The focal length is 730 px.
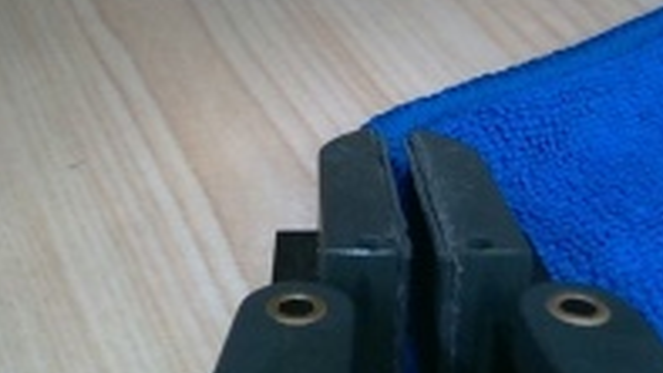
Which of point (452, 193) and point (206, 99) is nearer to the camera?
point (452, 193)

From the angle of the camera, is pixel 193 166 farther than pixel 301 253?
Yes

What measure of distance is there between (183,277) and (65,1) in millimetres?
77

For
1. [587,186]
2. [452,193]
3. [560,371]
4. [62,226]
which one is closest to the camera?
[560,371]

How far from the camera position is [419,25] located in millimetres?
156

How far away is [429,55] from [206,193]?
0.05 m

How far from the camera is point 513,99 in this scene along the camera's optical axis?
0.13 metres

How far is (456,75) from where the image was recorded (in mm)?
148

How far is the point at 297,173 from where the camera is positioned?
0.14 meters

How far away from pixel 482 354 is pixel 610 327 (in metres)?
0.01

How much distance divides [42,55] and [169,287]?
0.214 ft

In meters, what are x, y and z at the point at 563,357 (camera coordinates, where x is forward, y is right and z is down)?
(0.063, 0.020, 0.015)

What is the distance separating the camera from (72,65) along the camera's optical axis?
0.518ft

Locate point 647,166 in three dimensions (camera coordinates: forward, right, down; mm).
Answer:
(113, 49, -3)

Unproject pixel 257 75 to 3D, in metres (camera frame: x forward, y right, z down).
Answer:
(0.153, -0.016, -0.023)

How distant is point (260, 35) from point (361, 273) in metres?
0.09

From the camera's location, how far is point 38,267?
13.6 cm

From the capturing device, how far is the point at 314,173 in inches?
5.53

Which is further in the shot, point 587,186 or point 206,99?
point 206,99

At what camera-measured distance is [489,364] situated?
0.08 m

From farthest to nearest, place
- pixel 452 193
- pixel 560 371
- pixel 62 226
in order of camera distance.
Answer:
pixel 62 226 → pixel 452 193 → pixel 560 371

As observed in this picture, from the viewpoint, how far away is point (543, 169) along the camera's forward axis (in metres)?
0.12

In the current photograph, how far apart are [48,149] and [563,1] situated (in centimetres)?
11.2
